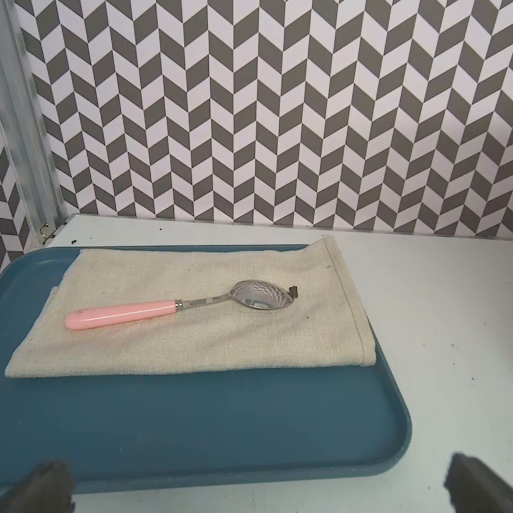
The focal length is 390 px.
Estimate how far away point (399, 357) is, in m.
0.303
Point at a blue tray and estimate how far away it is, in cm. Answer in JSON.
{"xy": [253, 426], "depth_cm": 25.0}
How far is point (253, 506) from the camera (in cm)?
21.4
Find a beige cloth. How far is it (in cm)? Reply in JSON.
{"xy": [315, 333], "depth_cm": 29.6}
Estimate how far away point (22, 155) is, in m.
0.452
